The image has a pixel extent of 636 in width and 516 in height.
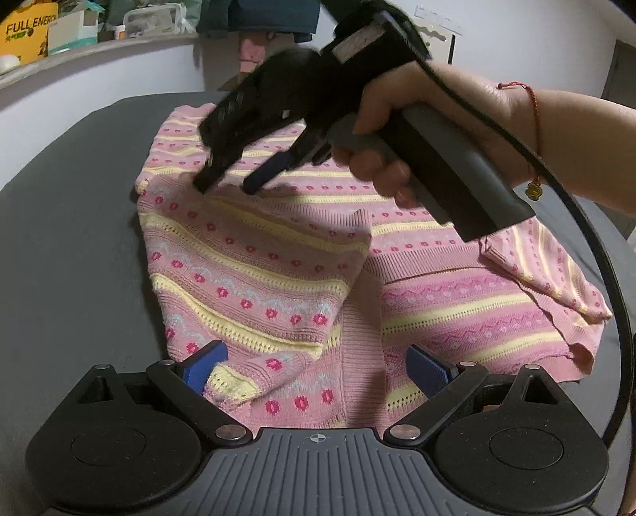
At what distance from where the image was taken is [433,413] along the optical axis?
2.63 inches

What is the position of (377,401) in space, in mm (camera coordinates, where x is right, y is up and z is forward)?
(31, -71, 148)

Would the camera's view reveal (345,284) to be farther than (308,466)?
Yes

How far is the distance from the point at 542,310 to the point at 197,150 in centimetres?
40.9

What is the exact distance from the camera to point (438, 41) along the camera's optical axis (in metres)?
1.284

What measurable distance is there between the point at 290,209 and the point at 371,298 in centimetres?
10.6

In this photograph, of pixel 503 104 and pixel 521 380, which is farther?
pixel 503 104

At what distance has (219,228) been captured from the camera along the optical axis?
0.211 metres

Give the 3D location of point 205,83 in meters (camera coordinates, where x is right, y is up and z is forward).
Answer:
(-0.625, 1.025, 1.306)

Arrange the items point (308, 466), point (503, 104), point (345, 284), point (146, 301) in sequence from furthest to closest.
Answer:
point (345, 284), point (146, 301), point (503, 104), point (308, 466)

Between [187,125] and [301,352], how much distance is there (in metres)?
0.373

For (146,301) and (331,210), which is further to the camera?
(331,210)

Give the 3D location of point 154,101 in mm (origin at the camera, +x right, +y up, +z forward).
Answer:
(-329, 335, 454)

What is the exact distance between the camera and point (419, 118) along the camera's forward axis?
5.19 inches

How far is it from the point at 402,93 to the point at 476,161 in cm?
5.1

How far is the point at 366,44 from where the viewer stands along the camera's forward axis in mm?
129

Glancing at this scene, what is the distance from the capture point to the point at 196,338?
0.145 metres

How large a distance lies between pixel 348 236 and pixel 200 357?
0.515 ft

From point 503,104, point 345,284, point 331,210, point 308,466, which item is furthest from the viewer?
point 331,210

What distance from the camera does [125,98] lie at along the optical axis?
47.3 cm

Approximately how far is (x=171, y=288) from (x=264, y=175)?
0.397 feet

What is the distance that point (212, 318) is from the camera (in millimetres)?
161

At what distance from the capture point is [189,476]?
0.043 meters
